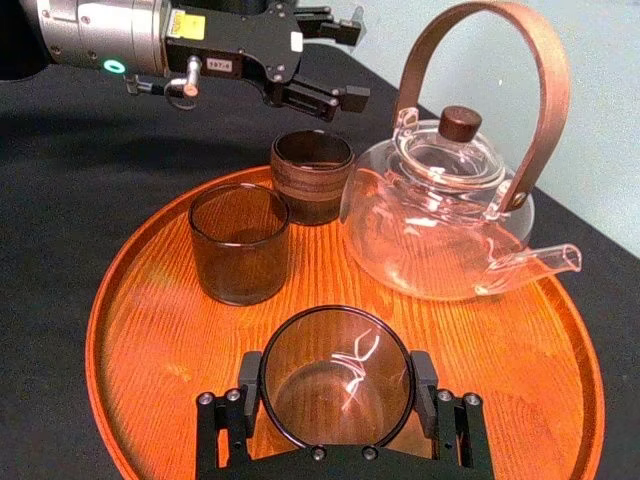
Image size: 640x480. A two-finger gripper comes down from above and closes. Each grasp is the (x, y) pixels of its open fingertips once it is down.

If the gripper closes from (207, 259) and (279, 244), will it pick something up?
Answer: No

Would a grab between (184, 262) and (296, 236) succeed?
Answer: Yes

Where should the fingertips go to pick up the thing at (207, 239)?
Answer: [[176, 248], [303, 241]]

